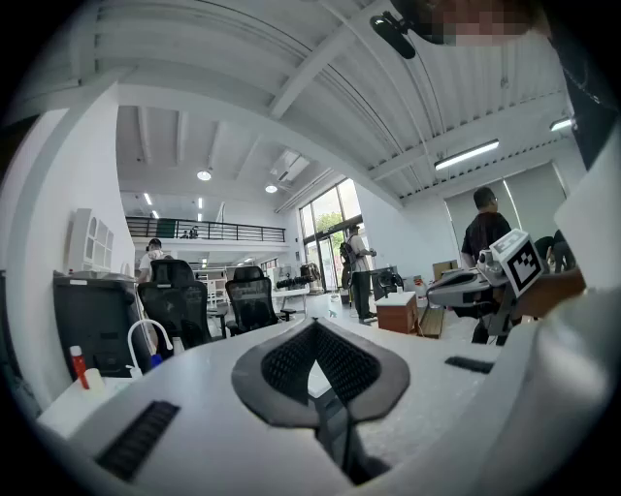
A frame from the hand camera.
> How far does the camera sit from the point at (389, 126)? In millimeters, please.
1466 mm.
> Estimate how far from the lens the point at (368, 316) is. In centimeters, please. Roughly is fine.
252 cm.
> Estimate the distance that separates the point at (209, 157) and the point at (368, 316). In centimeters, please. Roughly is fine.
764 cm.
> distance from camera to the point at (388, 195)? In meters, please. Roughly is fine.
2.91 m.
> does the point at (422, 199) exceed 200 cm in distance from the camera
Yes.
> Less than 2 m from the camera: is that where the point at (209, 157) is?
No.
